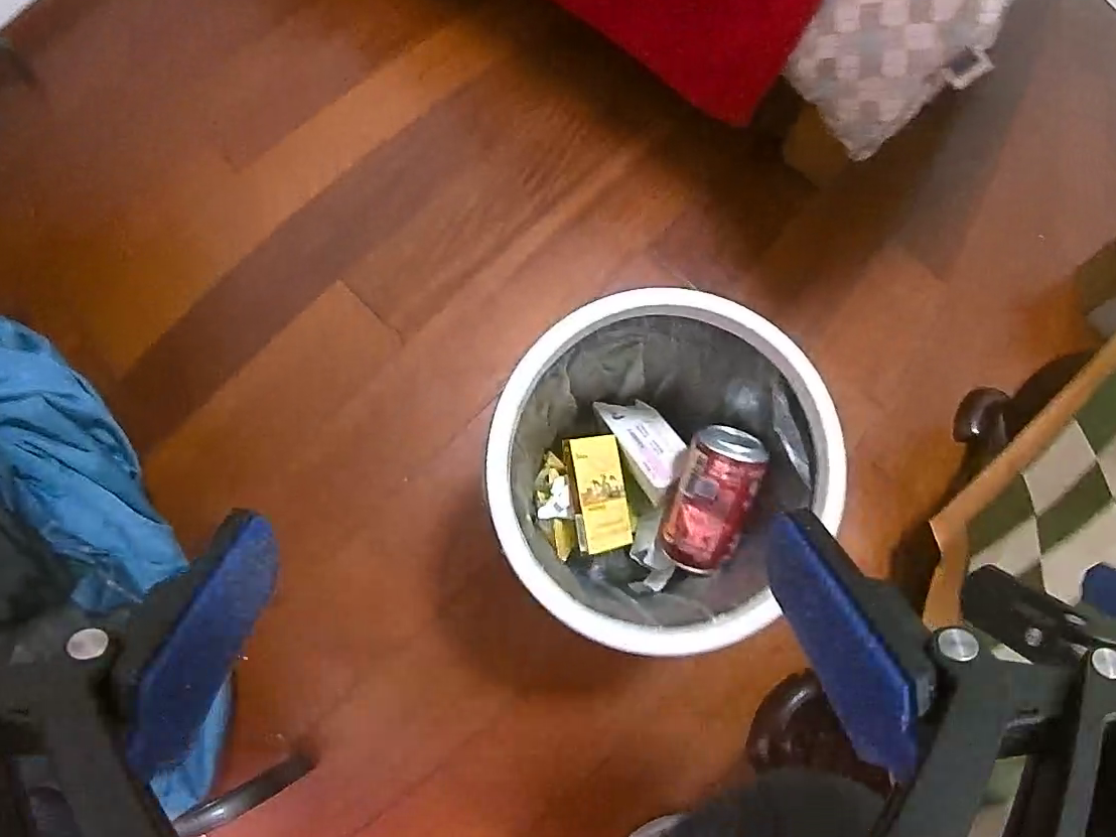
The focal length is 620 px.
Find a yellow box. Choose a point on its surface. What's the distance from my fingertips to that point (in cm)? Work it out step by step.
Where the fingertips would meet: pixel (517, 499), depth: about 13.1 cm
Yellow box: pixel (605, 527), depth: about 51.5 cm
Ahead = object depth - fingertip depth = 51.5 - 13.1 = 38.4 cm
Right of the fingertips: about 7.6 cm
Down from the fingertips: about 12.8 cm
Total distance = sqrt(ahead^2 + right^2 + down^2) = sqrt(38.4^2 + 7.6^2 + 12.8^2) = 41.2 cm
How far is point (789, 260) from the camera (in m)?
0.763
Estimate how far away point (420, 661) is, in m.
0.583
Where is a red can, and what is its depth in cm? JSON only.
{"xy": [723, 472], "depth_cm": 45.0}
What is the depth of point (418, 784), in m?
0.529
